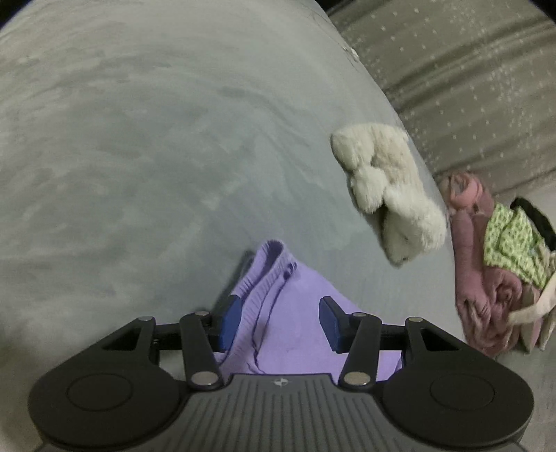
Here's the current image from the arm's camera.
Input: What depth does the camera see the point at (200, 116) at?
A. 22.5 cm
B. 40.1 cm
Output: A. 22.5 cm
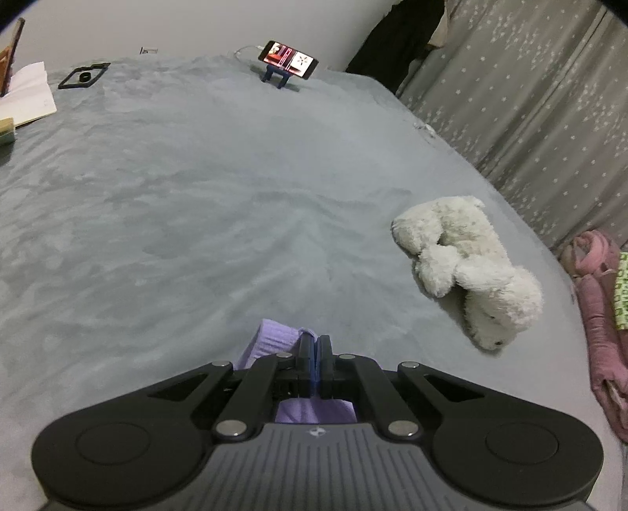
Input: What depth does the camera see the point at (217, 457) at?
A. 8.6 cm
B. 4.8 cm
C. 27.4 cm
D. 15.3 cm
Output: B. 4.8 cm
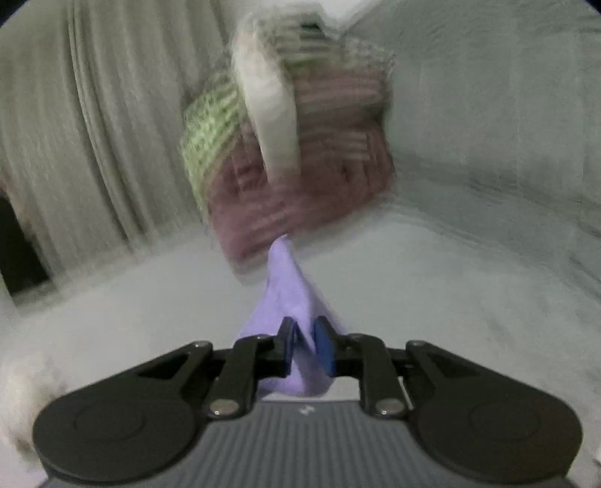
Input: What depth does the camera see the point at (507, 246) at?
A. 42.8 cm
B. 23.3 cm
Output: A. 42.8 cm
